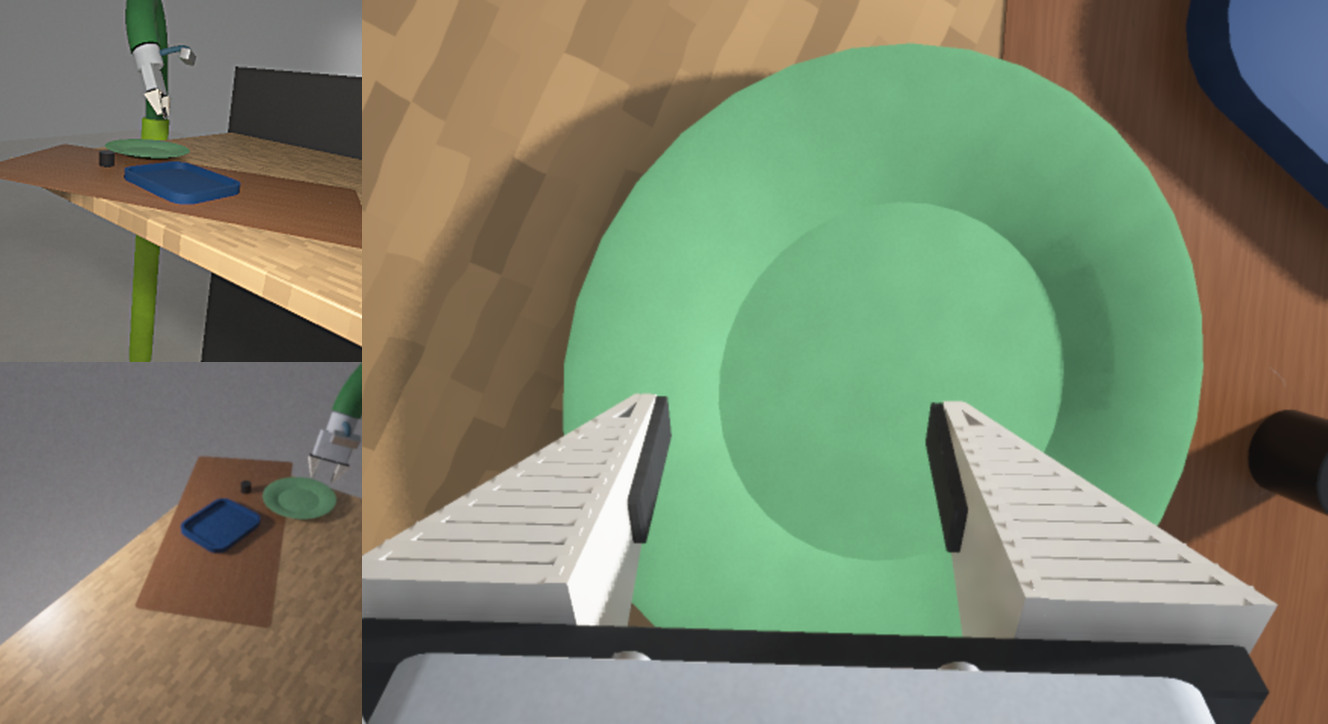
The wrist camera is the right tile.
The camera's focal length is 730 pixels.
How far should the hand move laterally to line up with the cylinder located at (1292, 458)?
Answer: right 156 millimetres
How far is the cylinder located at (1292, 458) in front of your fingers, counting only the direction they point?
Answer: approx. 81 millimetres
